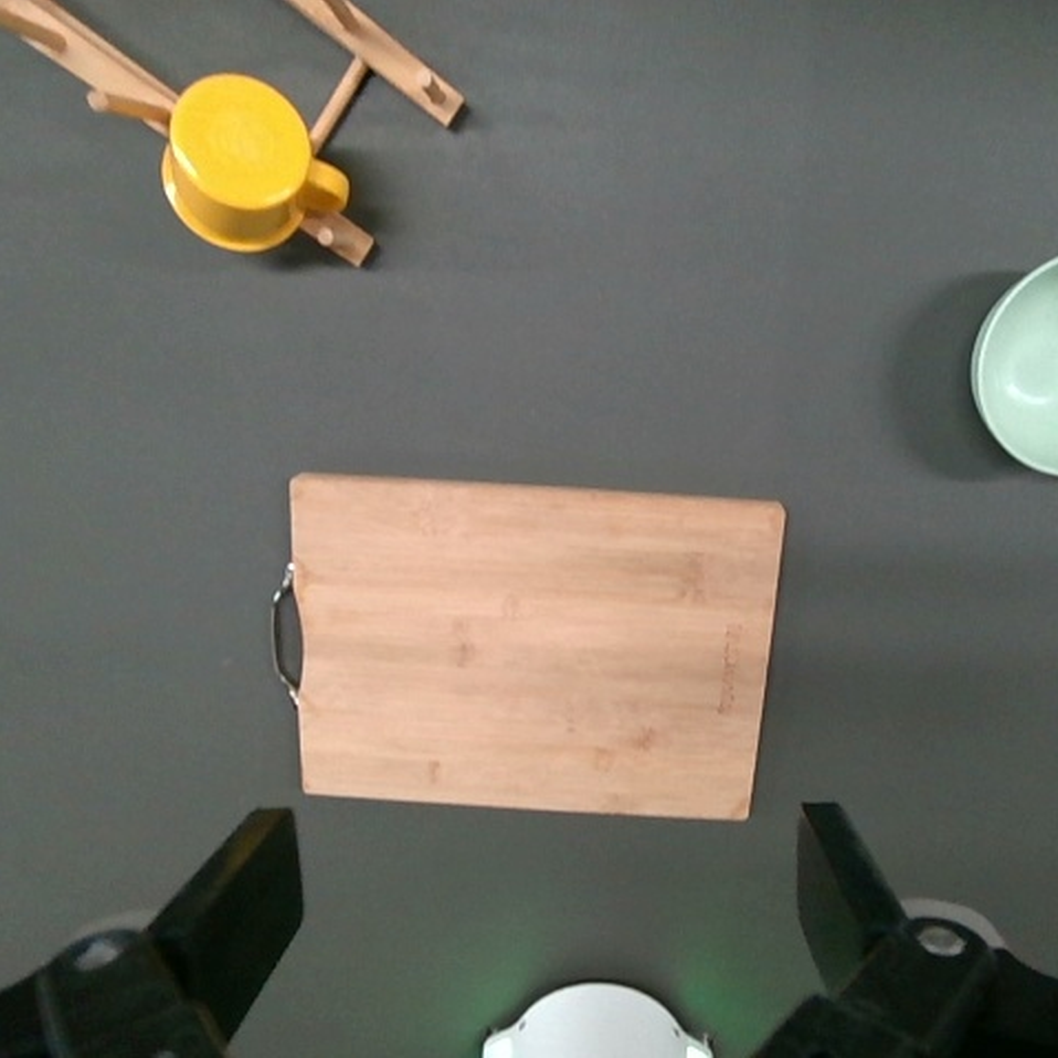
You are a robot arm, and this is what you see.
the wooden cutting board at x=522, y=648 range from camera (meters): 0.60
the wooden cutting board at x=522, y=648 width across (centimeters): 33
